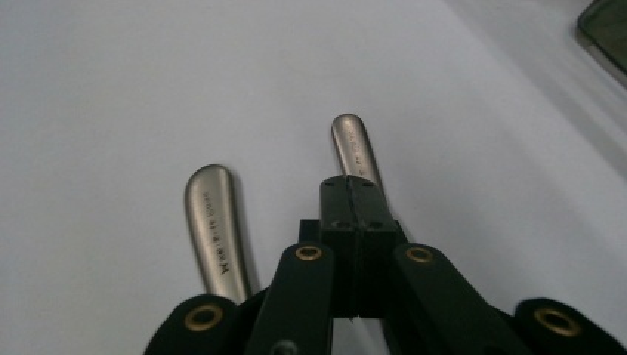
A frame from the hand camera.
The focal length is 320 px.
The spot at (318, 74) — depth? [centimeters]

14 cm.

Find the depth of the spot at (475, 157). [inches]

5 in.

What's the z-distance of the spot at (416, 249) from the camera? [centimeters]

7 cm.

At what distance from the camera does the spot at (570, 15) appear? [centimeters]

14 cm.

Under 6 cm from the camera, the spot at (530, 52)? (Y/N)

N.

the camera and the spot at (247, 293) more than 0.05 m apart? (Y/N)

Y.

